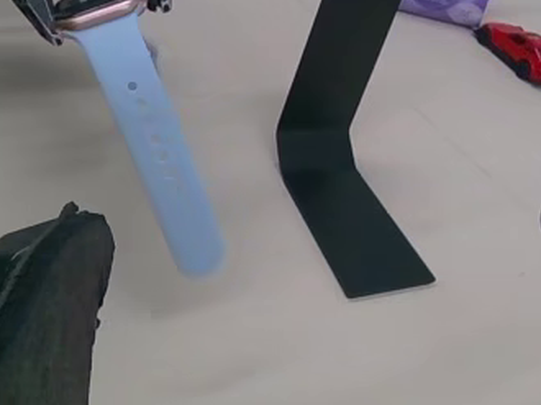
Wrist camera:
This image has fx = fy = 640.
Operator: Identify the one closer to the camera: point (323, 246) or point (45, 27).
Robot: Should be point (45, 27).
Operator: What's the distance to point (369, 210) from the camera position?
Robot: I'd estimate 37.4 cm.
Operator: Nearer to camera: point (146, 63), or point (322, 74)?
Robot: That's point (146, 63).
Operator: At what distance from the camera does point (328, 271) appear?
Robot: Estimated at 33.2 cm.
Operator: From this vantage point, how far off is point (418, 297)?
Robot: That's 33.5 cm.
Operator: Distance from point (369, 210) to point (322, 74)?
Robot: Around 8.2 cm.
